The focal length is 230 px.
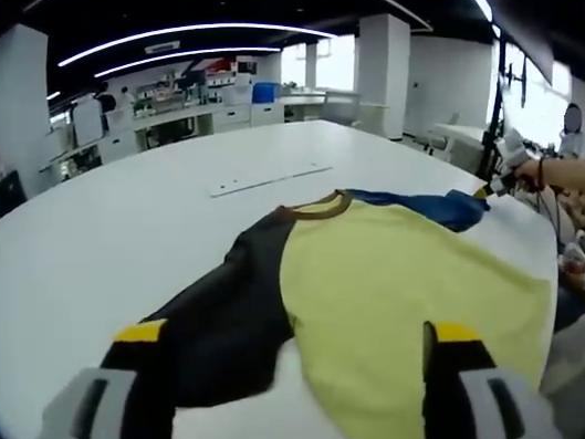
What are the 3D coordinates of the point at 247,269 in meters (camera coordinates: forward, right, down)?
(0.261, -0.052, 0.057)

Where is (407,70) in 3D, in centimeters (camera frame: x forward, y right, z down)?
(340.9, 218.3, -288.9)

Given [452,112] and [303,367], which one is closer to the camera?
[303,367]

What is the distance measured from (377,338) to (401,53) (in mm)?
4792

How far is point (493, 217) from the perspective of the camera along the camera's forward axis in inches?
15.04

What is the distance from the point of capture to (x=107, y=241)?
1.022ft

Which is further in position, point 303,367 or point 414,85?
point 414,85

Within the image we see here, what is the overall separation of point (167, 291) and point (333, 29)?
5944 mm

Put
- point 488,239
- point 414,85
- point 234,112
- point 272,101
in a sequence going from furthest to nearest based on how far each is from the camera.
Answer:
point 414,85 > point 272,101 > point 234,112 > point 488,239

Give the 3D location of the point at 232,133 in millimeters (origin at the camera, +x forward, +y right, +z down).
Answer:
(940, -257, -374)

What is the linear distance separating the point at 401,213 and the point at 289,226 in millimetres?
192

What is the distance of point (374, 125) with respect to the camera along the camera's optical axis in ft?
11.787

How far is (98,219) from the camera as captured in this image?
0.371 meters

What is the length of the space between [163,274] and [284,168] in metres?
0.385

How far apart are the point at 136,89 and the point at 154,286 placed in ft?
20.436

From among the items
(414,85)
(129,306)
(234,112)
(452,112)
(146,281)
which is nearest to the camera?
(129,306)

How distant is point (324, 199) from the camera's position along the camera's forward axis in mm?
421

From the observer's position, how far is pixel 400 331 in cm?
19.3

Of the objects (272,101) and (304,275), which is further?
(272,101)

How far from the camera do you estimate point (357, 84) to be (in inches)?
153.98

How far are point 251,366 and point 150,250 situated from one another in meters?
0.236

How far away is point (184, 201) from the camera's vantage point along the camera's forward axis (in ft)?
1.384

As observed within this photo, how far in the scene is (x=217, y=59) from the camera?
4824mm
